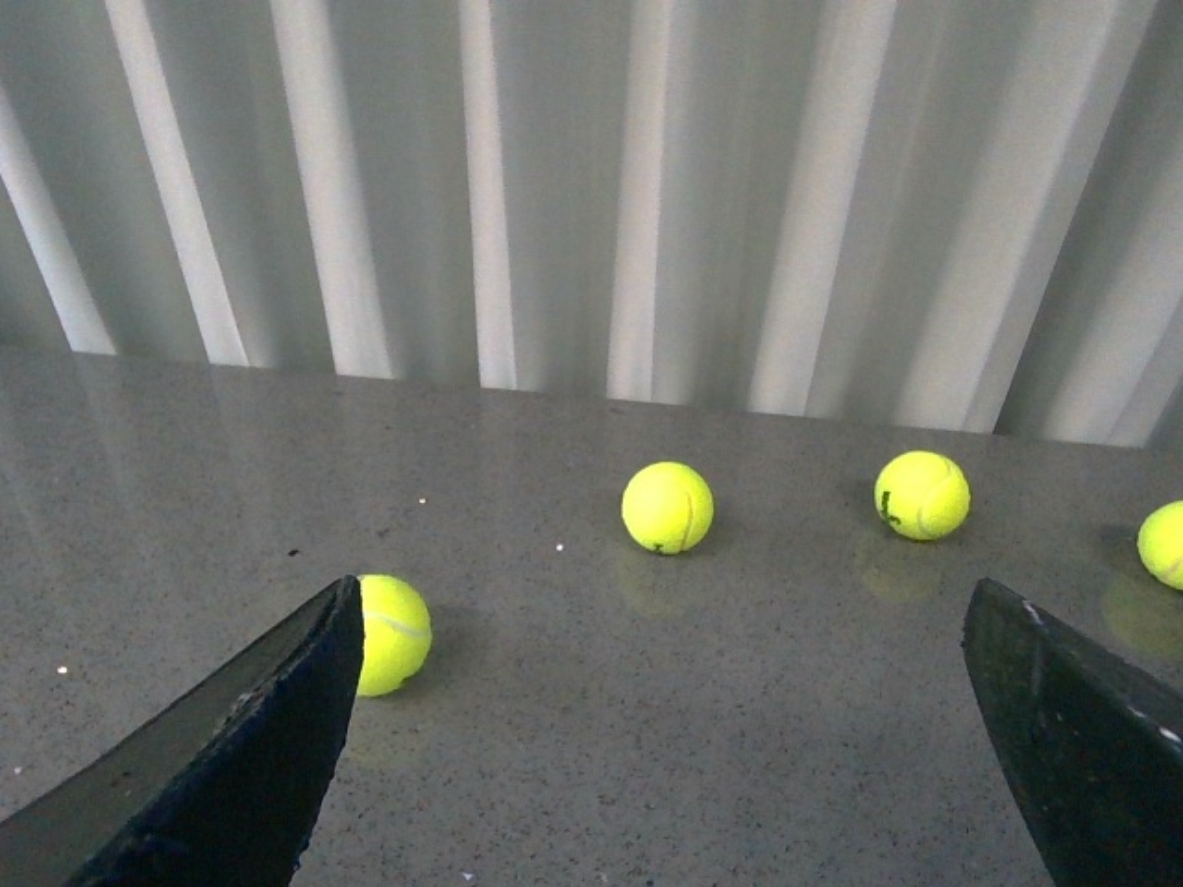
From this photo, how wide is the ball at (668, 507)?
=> Somewhere near 66 millimetres.
